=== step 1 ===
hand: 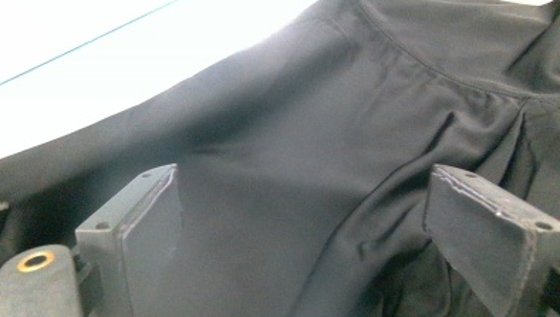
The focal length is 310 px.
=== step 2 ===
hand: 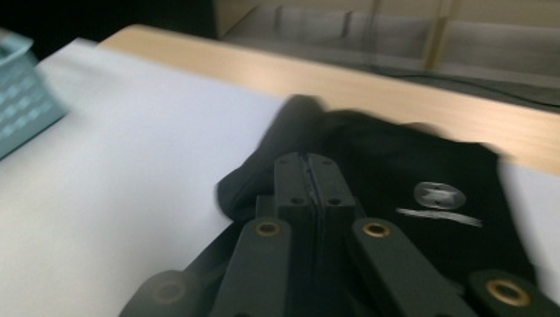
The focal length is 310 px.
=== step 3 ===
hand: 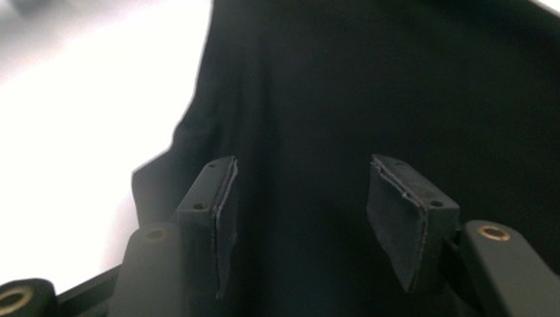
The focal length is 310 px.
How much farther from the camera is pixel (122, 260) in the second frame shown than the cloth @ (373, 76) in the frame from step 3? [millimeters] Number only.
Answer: 55
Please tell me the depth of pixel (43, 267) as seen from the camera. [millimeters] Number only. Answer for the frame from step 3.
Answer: 144
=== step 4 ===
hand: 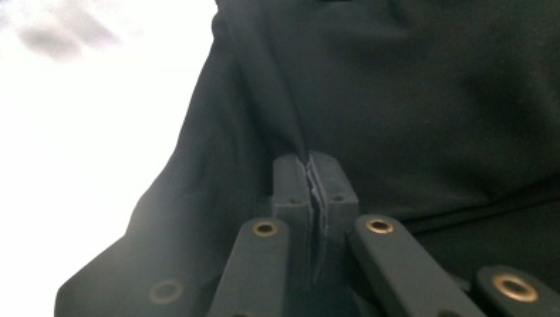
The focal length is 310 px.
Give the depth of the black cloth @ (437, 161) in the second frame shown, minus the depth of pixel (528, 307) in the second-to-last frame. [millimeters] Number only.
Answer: 199
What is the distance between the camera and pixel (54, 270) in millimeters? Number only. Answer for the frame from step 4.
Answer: 117
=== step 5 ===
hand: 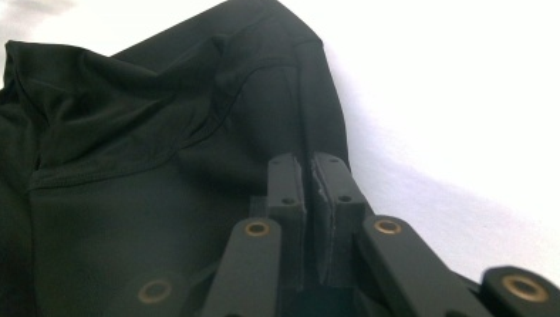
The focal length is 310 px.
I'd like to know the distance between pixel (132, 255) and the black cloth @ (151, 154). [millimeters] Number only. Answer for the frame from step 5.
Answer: 60
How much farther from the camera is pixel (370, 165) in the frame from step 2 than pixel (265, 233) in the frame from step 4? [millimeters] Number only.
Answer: 175
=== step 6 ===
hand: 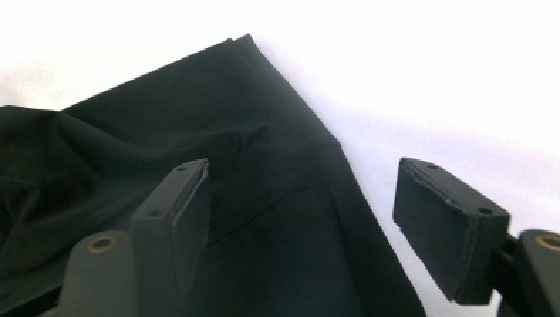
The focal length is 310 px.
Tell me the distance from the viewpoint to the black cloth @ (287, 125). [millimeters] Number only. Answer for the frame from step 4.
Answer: 114
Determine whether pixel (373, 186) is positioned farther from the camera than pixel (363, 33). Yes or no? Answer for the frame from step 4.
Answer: no
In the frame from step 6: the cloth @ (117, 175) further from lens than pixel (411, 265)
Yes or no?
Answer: yes
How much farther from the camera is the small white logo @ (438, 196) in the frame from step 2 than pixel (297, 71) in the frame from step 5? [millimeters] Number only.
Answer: 58
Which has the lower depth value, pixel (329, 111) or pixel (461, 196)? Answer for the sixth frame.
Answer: pixel (461, 196)
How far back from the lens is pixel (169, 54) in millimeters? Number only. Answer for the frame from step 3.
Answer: 214
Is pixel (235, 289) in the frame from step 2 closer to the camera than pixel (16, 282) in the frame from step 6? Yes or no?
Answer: yes
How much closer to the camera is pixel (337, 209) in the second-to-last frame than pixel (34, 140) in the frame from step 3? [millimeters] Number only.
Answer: 114
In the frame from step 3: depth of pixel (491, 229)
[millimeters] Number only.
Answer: 66
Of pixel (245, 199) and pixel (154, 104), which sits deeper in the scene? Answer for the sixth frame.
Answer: pixel (154, 104)
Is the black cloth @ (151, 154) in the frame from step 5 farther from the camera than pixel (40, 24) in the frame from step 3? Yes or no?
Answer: no
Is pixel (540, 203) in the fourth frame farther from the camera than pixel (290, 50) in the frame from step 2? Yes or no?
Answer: no
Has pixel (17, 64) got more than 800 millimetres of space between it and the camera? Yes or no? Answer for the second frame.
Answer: no
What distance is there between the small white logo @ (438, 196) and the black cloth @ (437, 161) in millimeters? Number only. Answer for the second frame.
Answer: 35
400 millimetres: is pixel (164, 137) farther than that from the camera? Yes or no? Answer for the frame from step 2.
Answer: no
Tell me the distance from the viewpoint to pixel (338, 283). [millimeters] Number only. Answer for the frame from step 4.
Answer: 82
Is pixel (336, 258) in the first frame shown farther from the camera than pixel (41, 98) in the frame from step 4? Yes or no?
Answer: no
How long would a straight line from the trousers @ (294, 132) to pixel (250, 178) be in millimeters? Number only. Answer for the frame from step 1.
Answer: 41
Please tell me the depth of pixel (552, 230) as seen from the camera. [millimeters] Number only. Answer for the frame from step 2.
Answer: 209
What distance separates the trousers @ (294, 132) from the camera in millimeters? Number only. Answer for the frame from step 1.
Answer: 192
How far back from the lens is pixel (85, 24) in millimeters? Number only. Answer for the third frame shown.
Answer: 253
